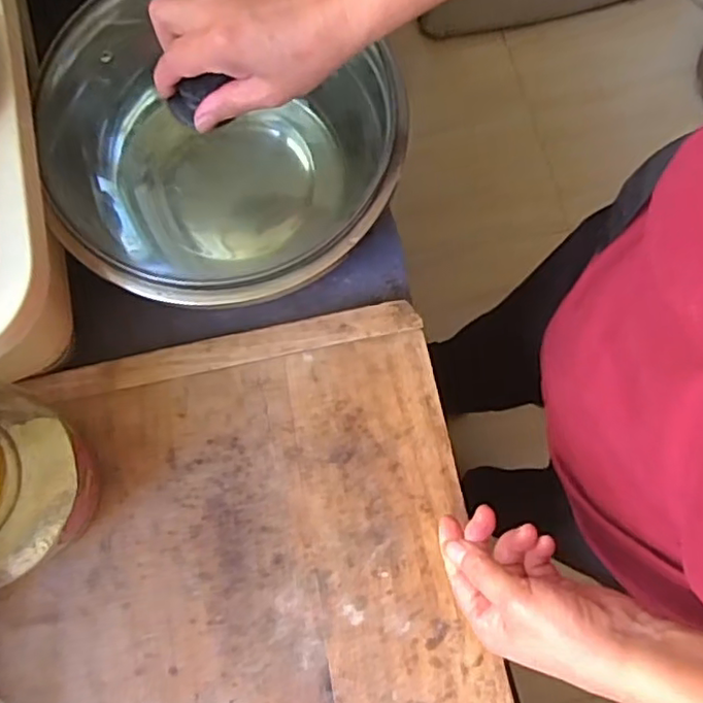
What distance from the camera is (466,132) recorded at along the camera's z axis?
1.497 m

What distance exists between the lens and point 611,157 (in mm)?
1545

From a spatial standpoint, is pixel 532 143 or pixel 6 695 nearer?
pixel 6 695

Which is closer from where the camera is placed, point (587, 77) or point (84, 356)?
point (84, 356)

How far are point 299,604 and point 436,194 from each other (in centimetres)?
113.8

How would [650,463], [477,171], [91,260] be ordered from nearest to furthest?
[650,463] < [91,260] < [477,171]

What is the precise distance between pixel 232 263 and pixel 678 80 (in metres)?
1.407

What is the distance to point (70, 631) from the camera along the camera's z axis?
458 millimetres

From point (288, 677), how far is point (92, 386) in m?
0.265

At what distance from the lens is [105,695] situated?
1.464 feet

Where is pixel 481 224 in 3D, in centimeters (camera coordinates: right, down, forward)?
(28.6, -28.0, 145.3)

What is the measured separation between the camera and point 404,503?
488mm

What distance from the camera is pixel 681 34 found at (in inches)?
59.25

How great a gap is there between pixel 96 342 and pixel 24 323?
5.85 inches

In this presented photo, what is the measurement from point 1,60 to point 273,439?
320 millimetres

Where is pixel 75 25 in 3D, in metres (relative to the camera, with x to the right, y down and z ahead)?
(-0.208, -0.245, 0.481)

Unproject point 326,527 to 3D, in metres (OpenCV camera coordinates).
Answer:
(-0.020, 0.133, 0.483)

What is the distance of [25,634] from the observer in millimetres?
457

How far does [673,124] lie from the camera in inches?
60.67

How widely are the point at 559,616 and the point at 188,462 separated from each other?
0.282m

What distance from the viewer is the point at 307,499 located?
0.487 m

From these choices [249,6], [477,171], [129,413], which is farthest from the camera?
[477,171]

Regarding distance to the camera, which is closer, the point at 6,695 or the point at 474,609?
the point at 474,609
